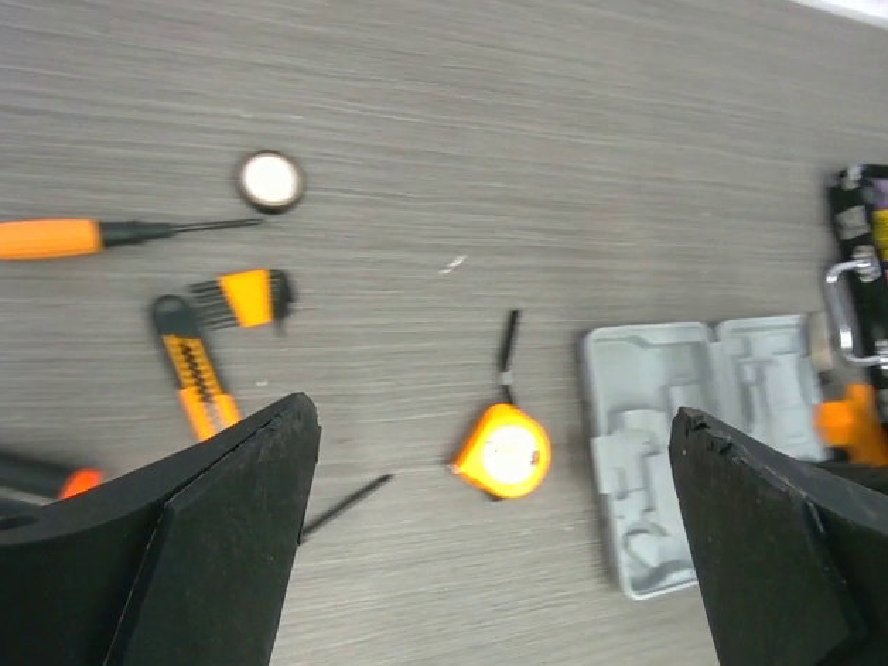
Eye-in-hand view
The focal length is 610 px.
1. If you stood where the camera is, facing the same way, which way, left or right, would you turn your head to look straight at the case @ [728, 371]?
right
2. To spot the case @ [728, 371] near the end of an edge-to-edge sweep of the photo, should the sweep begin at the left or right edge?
left
